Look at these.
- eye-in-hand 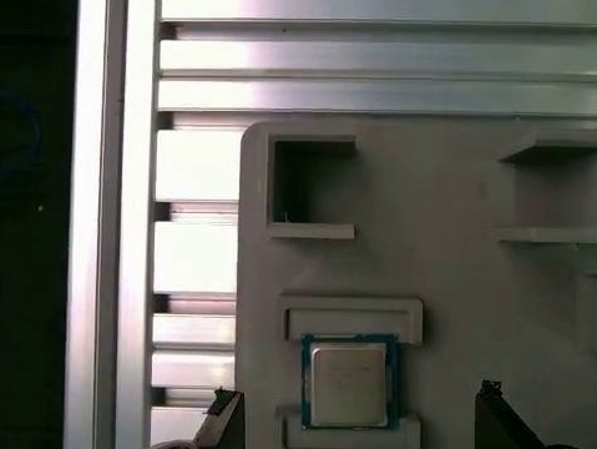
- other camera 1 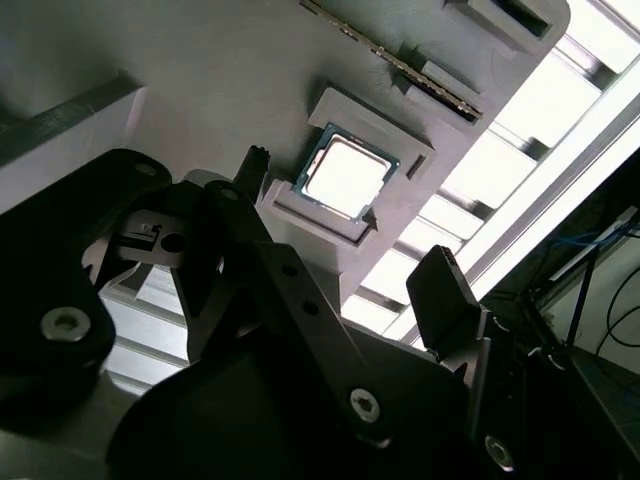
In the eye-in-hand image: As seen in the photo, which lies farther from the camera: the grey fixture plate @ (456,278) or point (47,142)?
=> point (47,142)
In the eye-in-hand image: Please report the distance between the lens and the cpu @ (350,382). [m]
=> 0.191 metres
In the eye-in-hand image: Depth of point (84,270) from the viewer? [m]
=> 0.222 metres
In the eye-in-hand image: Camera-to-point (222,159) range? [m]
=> 0.218 metres
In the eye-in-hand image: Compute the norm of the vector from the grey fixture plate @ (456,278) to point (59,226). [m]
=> 1.093 metres
